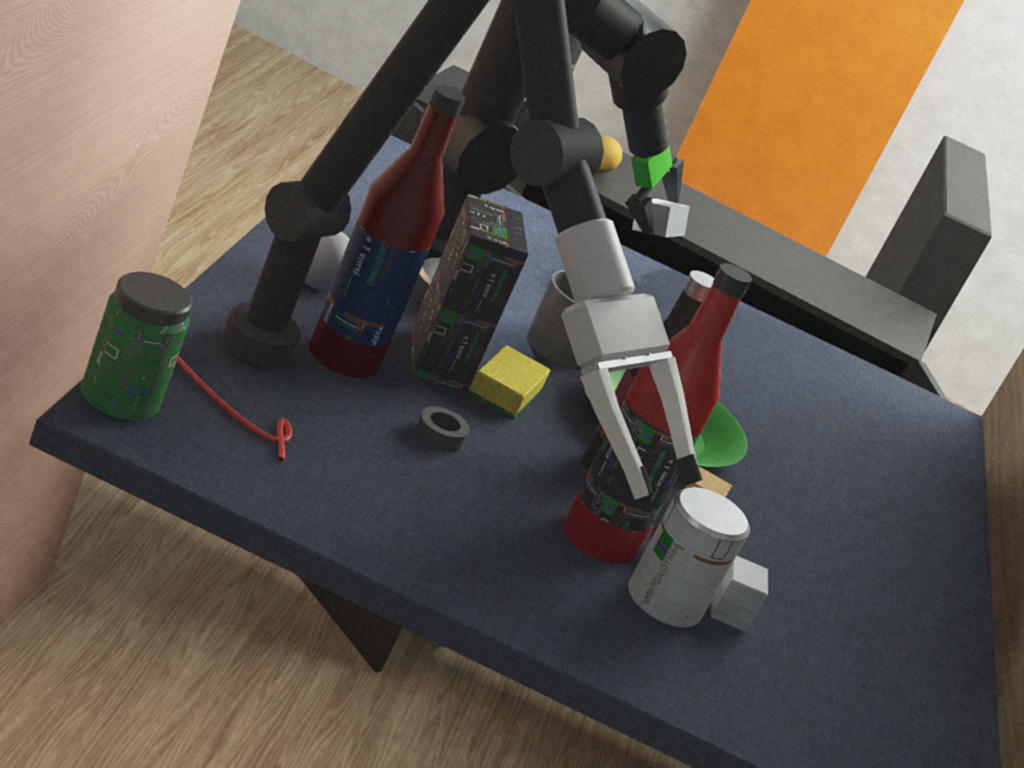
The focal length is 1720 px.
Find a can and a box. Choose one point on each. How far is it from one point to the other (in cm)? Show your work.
Can: at (688, 557), depth ~ 151.6 cm
Box: at (468, 293), depth ~ 171.7 cm
Difference in the image plane ~ 31.4 cm
Depth difference = 171.7 - 151.6 = 20.1 cm
Total distance = sqrt(difference in the image plane**2 + depth difference**2) = sqrt(31.4**2 + 20.1**2) = 37.3 cm
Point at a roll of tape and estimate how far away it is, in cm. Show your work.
Pixel: (442, 429)
Opposite edges: (419, 419), (464, 439)
Apparent size = sqrt((464 - 419)**2 + (439 - 419)**2) = 49 px
Actual size ~ 4.7 cm
Depth = focal length * actual size / apparent size = 1720 * 4.7 / 49 = 165.0 cm
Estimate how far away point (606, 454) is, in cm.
157.4
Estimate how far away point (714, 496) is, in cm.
155.6
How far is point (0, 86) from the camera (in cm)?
164.3
